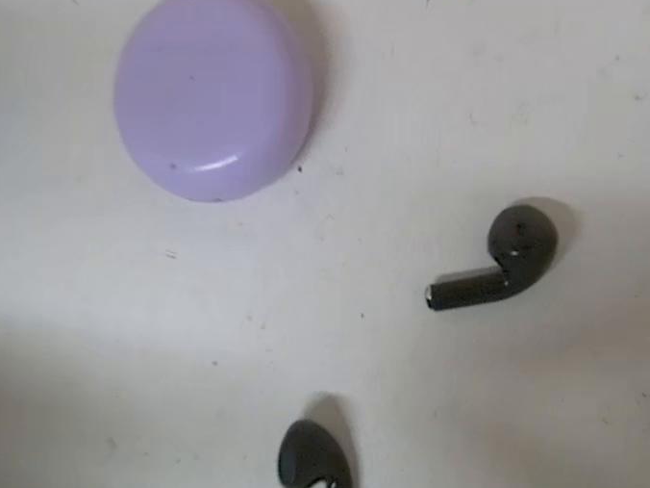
Considering only width, is the closed lilac case at (x=216, y=93) too wide to pass between fingers opened to 80 mm? Answer yes or no.
=> No.
State which way the closed lilac case at (x=216, y=93) must move sideways for it to be horizontally centred in the photo.
=> Right.
